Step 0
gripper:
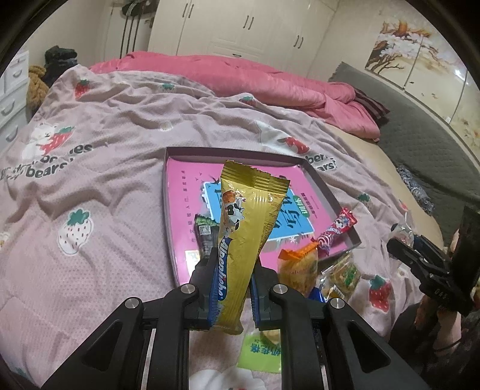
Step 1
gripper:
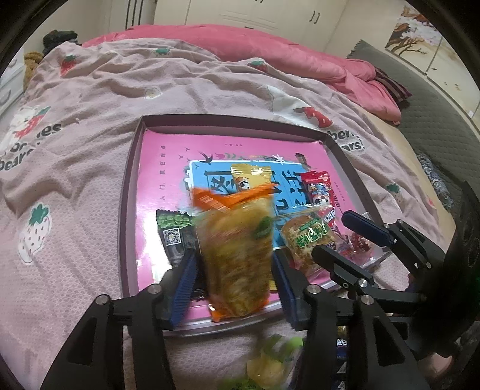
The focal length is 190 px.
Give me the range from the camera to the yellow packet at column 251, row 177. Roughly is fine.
~17 cm.
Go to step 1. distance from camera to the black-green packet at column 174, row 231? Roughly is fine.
~14 cm.
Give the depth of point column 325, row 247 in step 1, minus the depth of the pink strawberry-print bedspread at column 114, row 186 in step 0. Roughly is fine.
-9 cm.
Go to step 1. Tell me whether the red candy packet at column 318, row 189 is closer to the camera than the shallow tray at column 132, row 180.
Nope.
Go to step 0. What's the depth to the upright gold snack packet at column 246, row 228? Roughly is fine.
~9 cm.
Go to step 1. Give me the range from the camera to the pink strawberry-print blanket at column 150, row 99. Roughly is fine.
~25 cm.
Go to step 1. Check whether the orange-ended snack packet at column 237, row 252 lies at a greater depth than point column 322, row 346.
Yep.
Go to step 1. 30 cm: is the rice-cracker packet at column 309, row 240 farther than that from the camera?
Nope.
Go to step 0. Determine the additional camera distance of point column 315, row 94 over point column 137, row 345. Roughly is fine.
~79 cm.
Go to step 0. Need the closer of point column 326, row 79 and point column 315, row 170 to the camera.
Point column 315, row 170.
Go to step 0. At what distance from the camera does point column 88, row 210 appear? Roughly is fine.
~20 cm.
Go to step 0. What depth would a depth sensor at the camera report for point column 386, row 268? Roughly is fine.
~27 cm.
